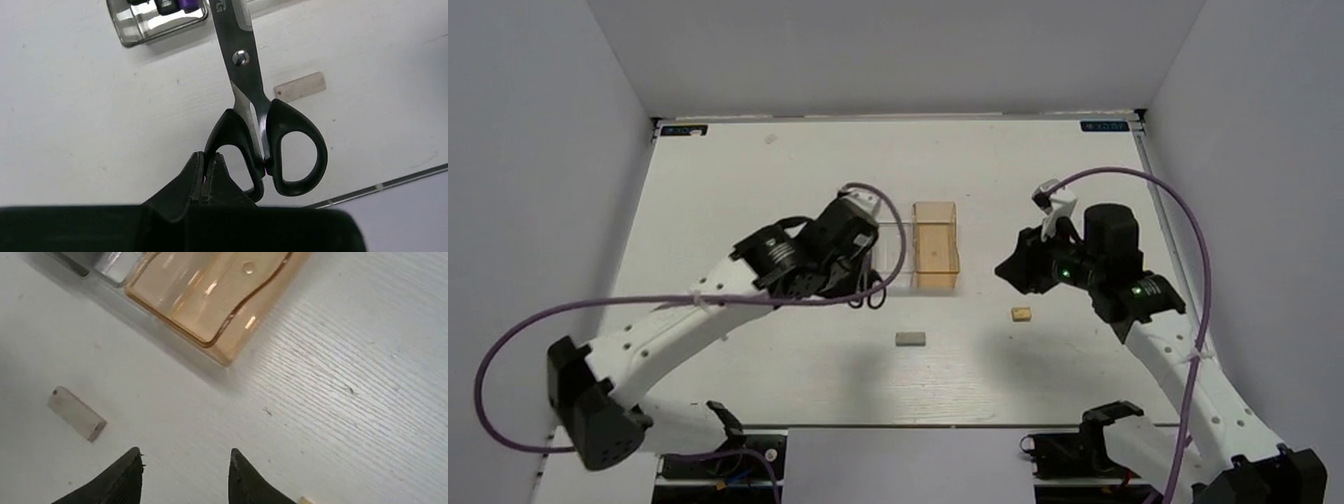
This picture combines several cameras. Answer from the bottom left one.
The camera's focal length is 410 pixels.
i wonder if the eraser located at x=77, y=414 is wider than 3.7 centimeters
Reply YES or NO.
NO
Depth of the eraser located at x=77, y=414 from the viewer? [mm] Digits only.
342
